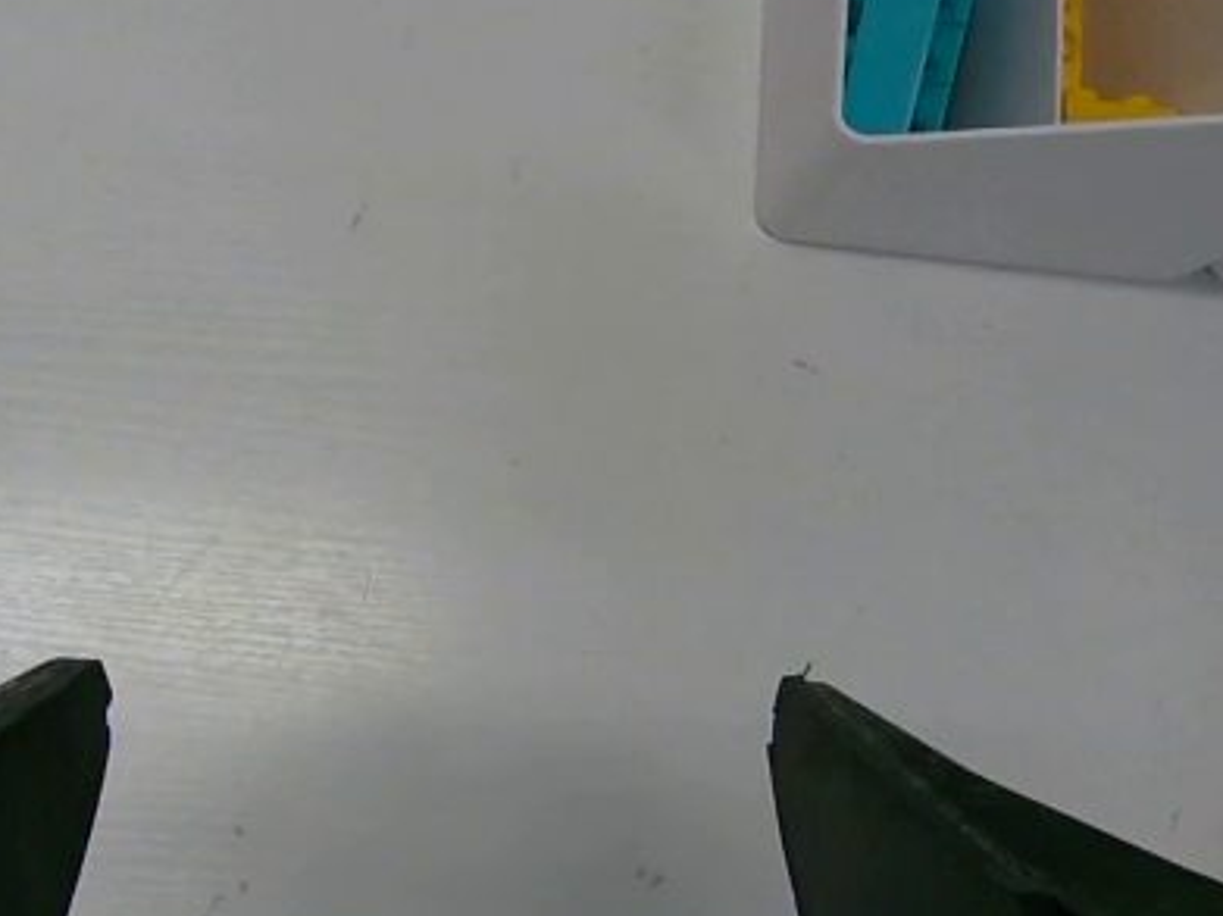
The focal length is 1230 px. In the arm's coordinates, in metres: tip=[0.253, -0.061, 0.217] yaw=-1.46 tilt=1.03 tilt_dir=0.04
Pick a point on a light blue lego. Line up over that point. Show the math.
Light blue lego: at (914, 1)
Spot straight below the gripper: (383, 722)
Error right in the picture ≈ 0.129 m
Error up in the picture ≈ 0.180 m
Picture right, in the arm's axes = (cos(yaw), sin(yaw)) = (cos(-1.46), sin(-1.46)) = (0.111, -0.994)
Picture up, in the arm's axes = (-sin(yaw), cos(yaw)) = (0.994, 0.111)
Move = error right × picture right + error up × picture up = 0.129 × (0.111, -0.994) + 0.180 × (0.994, 0.111) = (0.193, -0.108) m
Target = tip + move = (0.253, -0.061) + (0.193, -0.108) = (0.446, -0.169) m
Distance to move = √(0.193² + (-0.108)²) = 0.221 m
Lined up before moving (within 0.02 m)? 0.221 ≥ 0.02, so no
